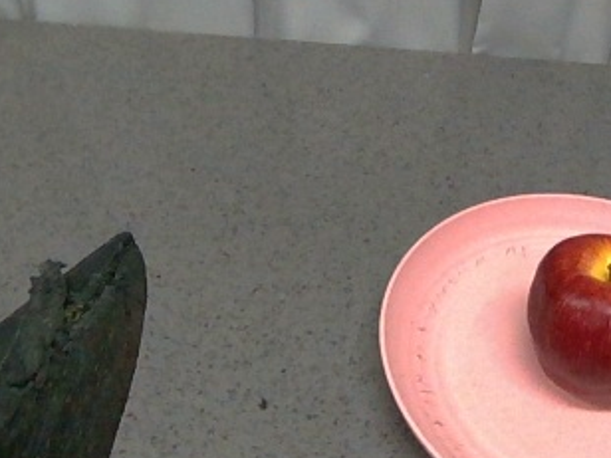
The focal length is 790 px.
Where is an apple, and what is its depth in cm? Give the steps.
Position in the image: (604, 300)
Edges: (605, 234), (605, 405)
Size in pixels = 405 - 234 = 171 px
Real size ≈ 8.4 cm
Distance from the camera = focal length * real size / size in pixels = 790 * 8.4 / 171 = 38.8 cm
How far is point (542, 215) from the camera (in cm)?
50.7
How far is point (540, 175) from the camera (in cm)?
58.1
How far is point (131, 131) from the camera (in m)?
0.60
